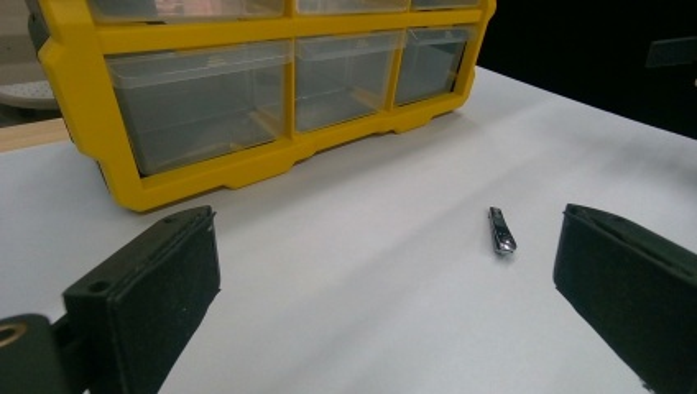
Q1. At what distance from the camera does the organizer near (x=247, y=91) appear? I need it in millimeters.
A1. about 258 millimeters

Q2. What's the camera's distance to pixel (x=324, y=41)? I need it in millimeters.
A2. about 269 millimeters

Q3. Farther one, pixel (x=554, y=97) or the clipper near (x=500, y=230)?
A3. pixel (x=554, y=97)

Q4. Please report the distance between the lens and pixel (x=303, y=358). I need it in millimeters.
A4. about 181 millimeters

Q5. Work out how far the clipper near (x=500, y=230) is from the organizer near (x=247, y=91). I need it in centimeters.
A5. about 21 centimeters

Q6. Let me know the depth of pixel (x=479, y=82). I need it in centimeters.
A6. about 55 centimeters

